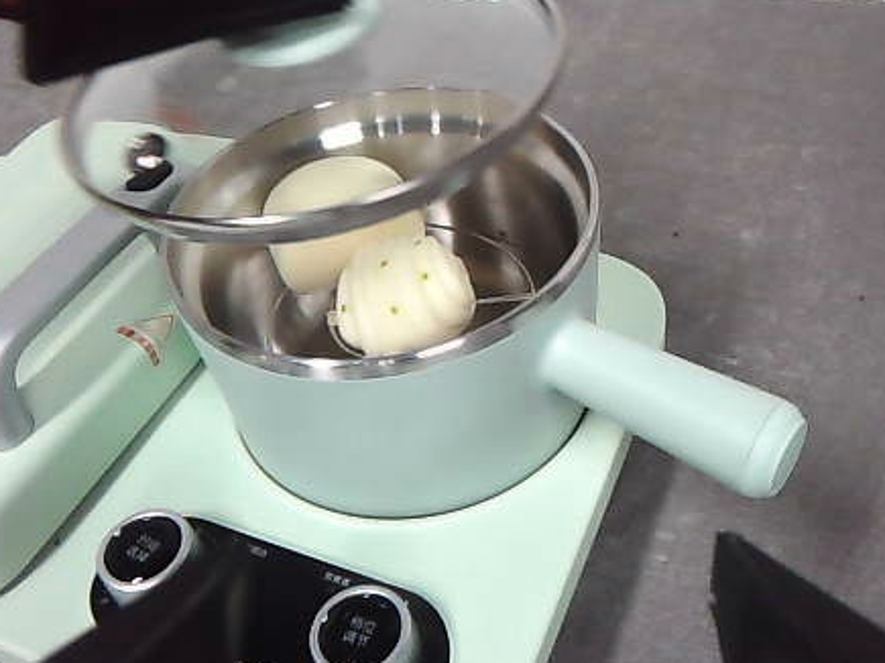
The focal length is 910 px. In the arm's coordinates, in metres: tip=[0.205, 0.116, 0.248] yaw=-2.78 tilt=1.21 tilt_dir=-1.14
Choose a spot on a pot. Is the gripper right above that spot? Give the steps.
Pot: pixel (422, 413)
Going straight down, the gripper lands: below the picture
Offset right in the picture: about -0.037 m
Offset up in the picture: about 0.136 m
Picture right, in the arm's axes = (cos(yaw), sin(yaw)) = (cos(-2.78), sin(-2.78)) = (-0.935, -0.354)
Picture up, in the arm's axes = (-sin(yaw), cos(yaw)) = (0.354, -0.935)
Move = offset right * picture right + offset up * picture up = -0.037 * (-0.935, -0.354) + 0.136 * (0.354, -0.935) = (0.083, -0.114) m
New position = tip + move = (0.205, 0.116) + (0.083, -0.114) = (0.288, 0.002) m
Distance to move = sqrt(0.083^2 + (-0.114)^2) = 0.141 m
Lined up (within 0.02 m)? 0.141 >= 0.02, so no
